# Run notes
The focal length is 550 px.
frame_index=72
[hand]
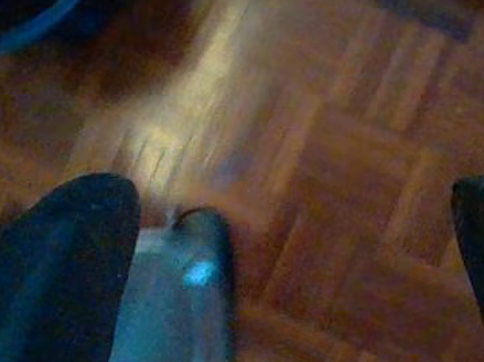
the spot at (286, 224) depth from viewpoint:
64.3 cm.
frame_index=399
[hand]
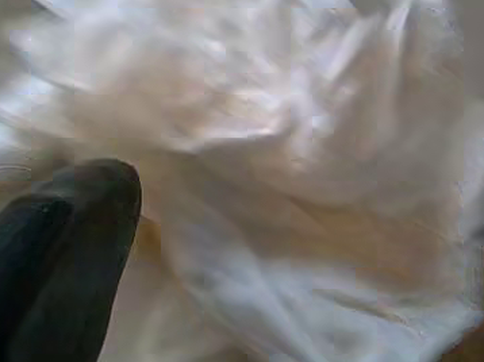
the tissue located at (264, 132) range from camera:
11.3 cm.
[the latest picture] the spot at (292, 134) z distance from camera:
11.3 cm.
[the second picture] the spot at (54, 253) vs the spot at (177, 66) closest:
The spot at (54, 253).
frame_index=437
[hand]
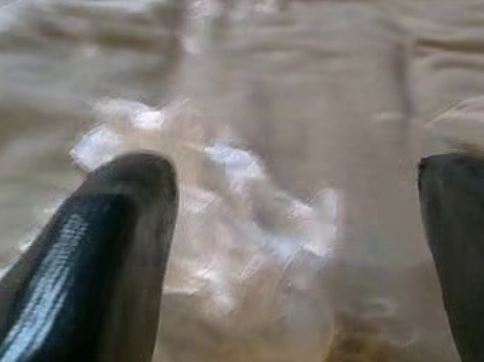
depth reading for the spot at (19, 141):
25.1 cm.
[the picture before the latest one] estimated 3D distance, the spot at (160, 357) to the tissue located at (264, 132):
5.7 cm.
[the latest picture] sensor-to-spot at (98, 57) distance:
28.9 cm.
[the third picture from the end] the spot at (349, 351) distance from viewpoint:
65.4 cm.
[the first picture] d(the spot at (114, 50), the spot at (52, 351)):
62.1 cm.
